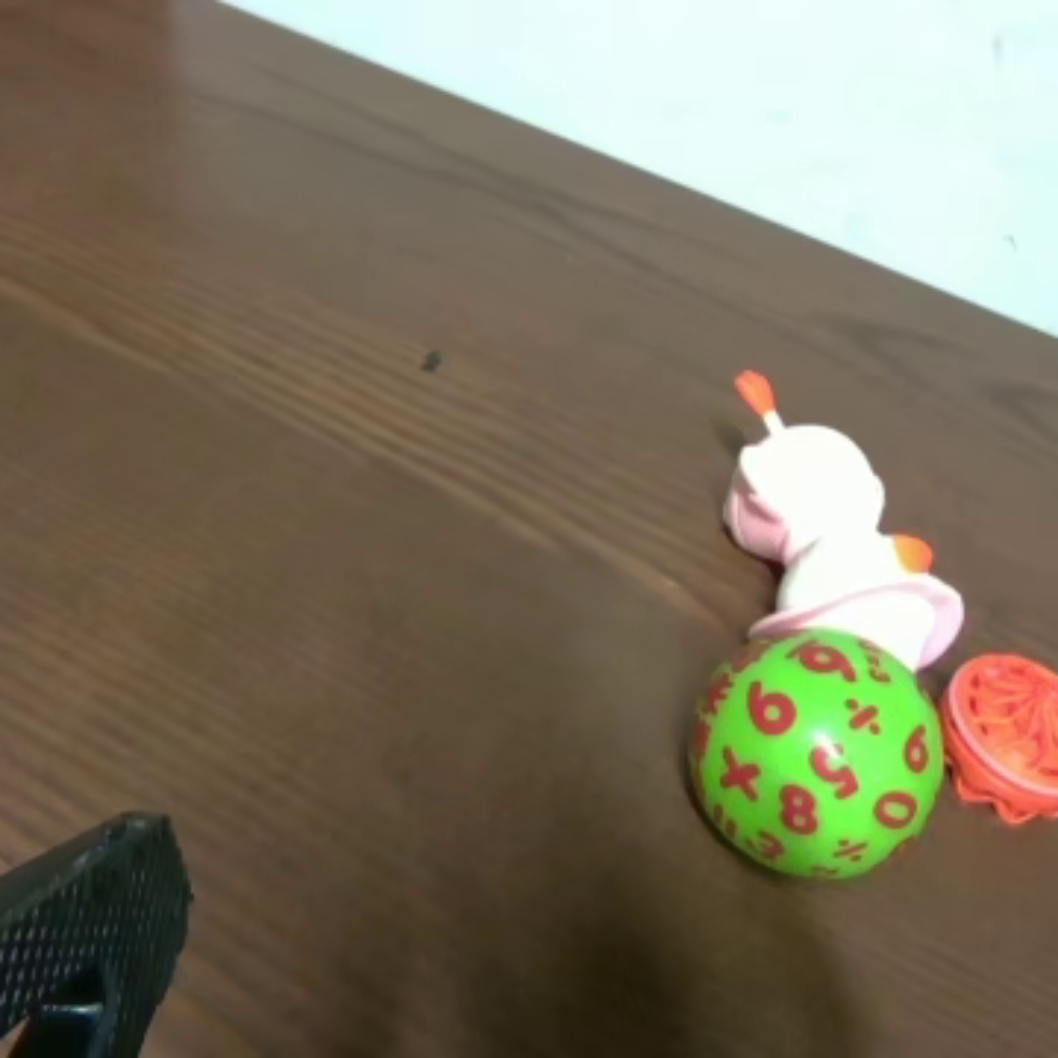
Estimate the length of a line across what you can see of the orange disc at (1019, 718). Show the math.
True size ≈ 5.2 cm
Edges: (1005, 656), (1041, 811)
Apparent size = √((1041 − 1005)² + (811 − 656)²) = 159 px
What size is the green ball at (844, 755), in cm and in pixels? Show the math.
True size ≈ 6.3 cm
Edges: (689, 755), (941, 755)
Apparent size = 941 − 689 = 252 px
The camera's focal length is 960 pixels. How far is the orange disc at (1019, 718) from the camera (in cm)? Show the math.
Distance from the camera = focal length × true size / apparent size = 960 × 5.2 / 159 = 31.4 cm
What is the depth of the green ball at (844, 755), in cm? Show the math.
Distance from the camera = focal length × true size / apparent size = 960 × 6.3 / 252 = 24.0 cm
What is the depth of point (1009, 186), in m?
0.54
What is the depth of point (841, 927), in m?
0.26
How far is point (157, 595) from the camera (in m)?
0.28
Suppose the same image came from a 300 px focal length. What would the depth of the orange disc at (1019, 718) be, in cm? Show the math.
Distance from the camera = focal length × true size / apparent size = 300 × 5.2 / 159 = 9.8 cm
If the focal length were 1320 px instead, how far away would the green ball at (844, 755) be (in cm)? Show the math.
Distance from the camera = focal length × true size / apparent size = 1320 × 6.3 / 252 = 33.0 cm
